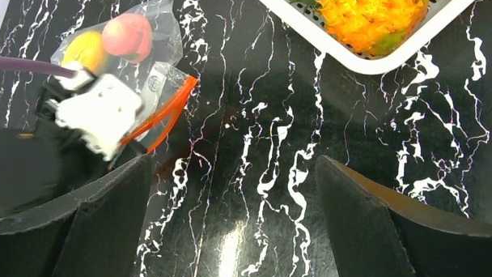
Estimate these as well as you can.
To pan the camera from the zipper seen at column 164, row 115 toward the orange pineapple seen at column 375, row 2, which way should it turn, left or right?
right

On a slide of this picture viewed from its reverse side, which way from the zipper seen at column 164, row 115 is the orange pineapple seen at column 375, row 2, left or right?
left

